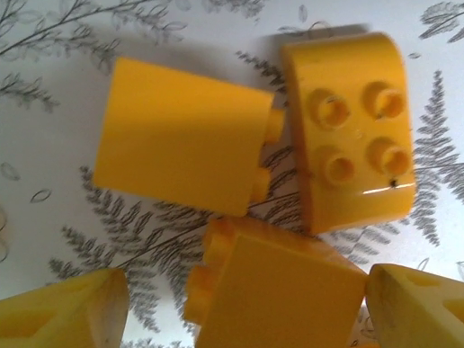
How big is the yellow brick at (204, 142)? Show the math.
Physical span ~ 3.8 cm
Edges: (104, 120), (259, 155)
Span in pixels = sqrt((259 - 104)**2 + (155 - 120)**2) = 159 px
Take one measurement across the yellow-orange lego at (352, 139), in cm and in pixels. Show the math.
Physical span ~ 5.6 cm
Edges: (340, 39), (363, 225)
Span in pixels = sqrt((363 - 340)**2 + (225 - 39)**2) = 187 px
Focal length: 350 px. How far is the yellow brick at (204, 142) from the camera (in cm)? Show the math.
Depth = focal length * physical span / span in pixels = 350 * 3.8 / 159 = 8.4 cm
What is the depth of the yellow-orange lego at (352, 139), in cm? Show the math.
Depth = focal length * physical span / span in pixels = 350 * 5.6 / 187 = 10.5 cm
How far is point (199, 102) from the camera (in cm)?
8.4
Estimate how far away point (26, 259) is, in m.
0.115
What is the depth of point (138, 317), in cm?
12.0
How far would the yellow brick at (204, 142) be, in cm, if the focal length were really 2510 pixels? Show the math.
Depth = focal length * physical span / span in pixels = 2510 * 3.8 / 159 = 60.0 cm
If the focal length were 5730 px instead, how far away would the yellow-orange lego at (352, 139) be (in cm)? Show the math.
Depth = focal length * physical span / span in pixels = 5730 * 5.6 / 187 = 171.6 cm
